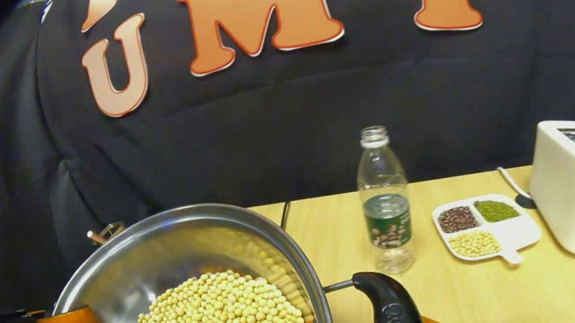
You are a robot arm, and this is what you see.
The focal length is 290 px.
camera range to the spot at (x=517, y=176) (millimetres) ... 448
the spot at (x=517, y=176) / the spot at (x=422, y=232) distance (millimetres) ... 284
the spot at (x=492, y=288) range from camera (millimetres) ... 249
the spot at (x=239, y=159) depth value (millimetres) ... 708
depth offset the spot at (x=342, y=121) relative to the spot at (x=205, y=213) (millimetres) ... 415
